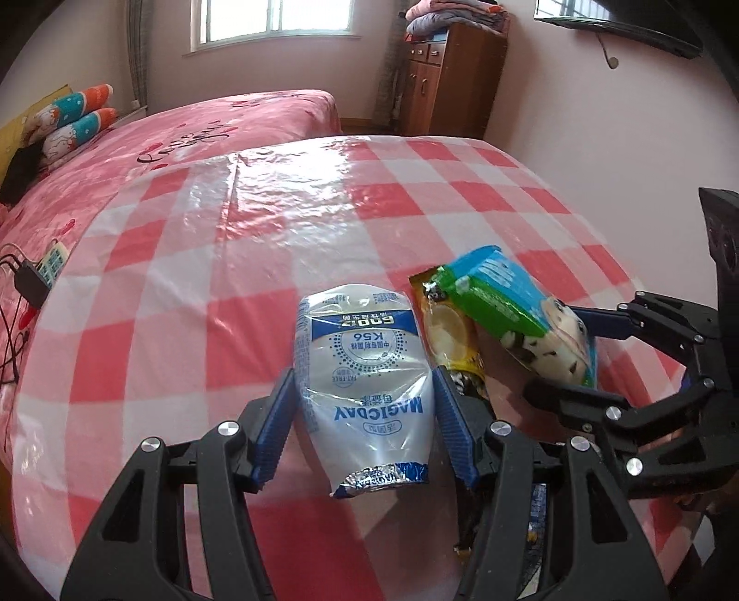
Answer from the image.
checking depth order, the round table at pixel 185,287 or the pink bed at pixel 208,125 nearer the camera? The round table is closer.
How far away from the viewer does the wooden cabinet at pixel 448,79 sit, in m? Estimated at 0.995 m.
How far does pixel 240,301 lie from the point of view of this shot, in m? 0.155 m, roughly.
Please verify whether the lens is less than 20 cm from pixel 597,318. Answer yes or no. Yes
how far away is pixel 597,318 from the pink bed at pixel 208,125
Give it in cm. I get 104.5 cm.
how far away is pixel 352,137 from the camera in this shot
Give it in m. 0.336 m from the camera.
